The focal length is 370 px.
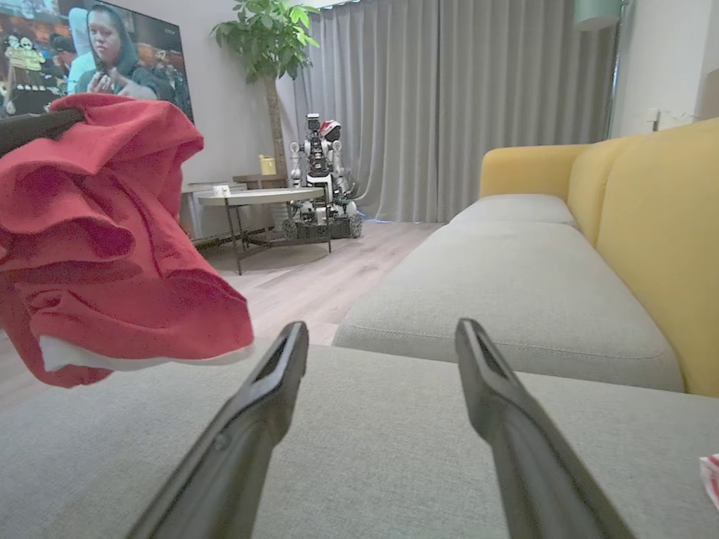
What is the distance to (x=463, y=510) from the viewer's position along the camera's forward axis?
229 mm

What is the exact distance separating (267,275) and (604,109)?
3066 millimetres

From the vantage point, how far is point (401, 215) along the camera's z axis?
13.368 ft

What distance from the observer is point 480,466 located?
26.5 cm

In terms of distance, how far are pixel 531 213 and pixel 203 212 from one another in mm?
2106

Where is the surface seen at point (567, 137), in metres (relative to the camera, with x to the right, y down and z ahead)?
(1.828, -1.162, 3.248)

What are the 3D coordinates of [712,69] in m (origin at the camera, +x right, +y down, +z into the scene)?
(1.288, -0.734, 1.292)

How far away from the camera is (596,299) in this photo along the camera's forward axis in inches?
25.89

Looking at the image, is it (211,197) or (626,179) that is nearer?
(626,179)

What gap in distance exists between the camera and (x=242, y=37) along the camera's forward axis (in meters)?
3.249

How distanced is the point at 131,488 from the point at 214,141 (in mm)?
3256

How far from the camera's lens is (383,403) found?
0.354 metres

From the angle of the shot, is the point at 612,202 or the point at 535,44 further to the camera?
the point at 535,44

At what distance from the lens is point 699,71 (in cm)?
134.6

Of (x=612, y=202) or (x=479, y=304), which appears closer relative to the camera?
(x=479, y=304)

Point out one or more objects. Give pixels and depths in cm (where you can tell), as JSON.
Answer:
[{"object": "garment", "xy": [98, 246]}, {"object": "round table", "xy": [262, 198], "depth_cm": 219.3}]

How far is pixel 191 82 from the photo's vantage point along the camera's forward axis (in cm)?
292.3

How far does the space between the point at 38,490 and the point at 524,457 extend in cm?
39.0
